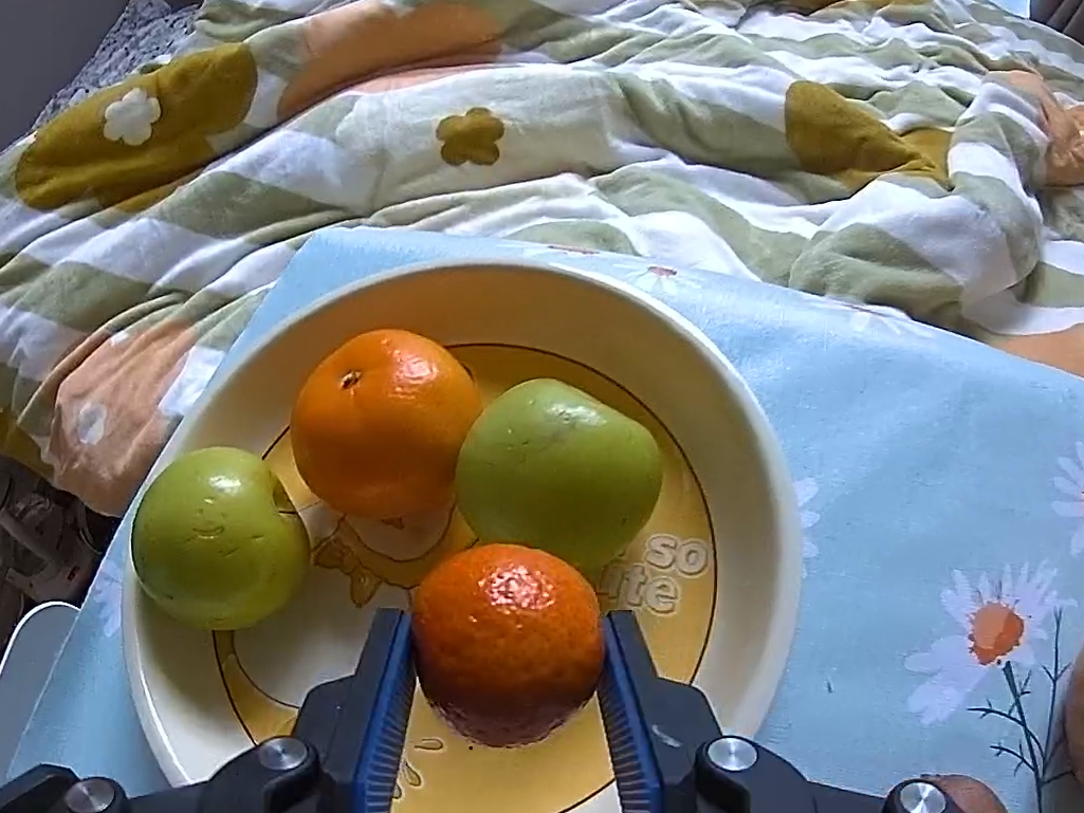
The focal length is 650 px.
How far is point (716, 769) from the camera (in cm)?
7.3
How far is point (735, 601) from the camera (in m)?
0.16
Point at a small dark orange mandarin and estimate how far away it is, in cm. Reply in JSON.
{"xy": [508, 642], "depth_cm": 10.1}
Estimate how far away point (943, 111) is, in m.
0.49
